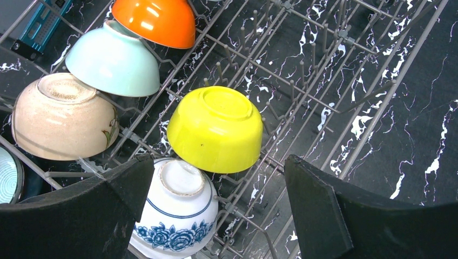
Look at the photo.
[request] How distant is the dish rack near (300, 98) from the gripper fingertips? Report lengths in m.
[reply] 0.276 meters
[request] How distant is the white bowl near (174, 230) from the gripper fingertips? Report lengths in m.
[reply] 0.108 meters
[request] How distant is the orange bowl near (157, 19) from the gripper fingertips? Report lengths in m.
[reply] 0.230 meters
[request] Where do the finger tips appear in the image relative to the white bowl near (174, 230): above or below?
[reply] above
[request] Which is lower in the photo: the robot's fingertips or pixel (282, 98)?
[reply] the robot's fingertips
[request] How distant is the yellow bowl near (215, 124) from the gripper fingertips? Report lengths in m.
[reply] 0.084 meters
